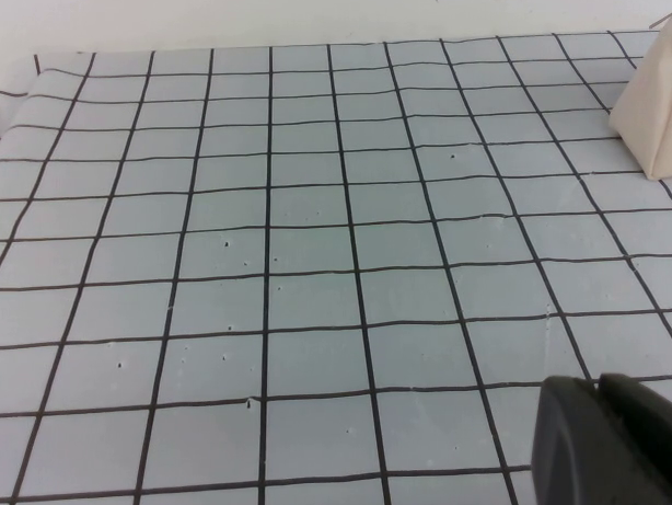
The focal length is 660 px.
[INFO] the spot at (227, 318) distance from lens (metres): 0.344
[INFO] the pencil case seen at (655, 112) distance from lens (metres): 0.416
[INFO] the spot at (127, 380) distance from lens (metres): 0.314
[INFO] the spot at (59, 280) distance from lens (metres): 0.366
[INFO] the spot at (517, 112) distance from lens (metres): 0.500
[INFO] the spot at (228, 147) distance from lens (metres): 0.468
